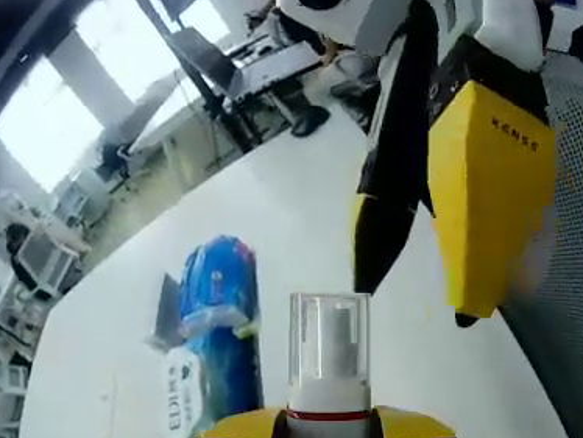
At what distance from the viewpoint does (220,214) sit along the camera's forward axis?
63.5 cm

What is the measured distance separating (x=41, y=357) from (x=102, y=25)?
5.100 metres

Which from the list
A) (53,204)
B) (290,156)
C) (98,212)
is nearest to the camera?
(290,156)

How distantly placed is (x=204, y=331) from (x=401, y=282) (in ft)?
0.729

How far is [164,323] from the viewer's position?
0.413m

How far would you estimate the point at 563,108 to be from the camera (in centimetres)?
16.2

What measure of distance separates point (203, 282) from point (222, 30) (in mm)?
4834

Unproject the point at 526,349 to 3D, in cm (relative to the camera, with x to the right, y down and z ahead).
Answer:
(20.5, 10.8, 21.8)

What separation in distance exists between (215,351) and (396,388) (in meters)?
0.190

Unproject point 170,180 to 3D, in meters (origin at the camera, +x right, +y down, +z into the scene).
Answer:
(-1.341, -0.462, 3.507)

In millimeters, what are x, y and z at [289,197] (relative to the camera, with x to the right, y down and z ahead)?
(-4, -36, 550)

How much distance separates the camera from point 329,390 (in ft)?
0.300

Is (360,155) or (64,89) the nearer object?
(360,155)

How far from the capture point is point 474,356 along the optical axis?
9.26 inches

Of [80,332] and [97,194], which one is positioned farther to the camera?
[97,194]

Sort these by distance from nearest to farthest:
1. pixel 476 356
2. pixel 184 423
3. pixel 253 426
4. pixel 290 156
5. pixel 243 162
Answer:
pixel 253 426
pixel 476 356
pixel 184 423
pixel 290 156
pixel 243 162

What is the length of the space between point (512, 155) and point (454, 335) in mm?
257

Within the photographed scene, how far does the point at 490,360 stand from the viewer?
225mm

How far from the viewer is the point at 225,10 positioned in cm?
401.5

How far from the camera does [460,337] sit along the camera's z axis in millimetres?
254

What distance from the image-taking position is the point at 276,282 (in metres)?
0.425

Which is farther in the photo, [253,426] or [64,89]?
[64,89]

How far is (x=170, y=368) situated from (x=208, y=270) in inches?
5.53
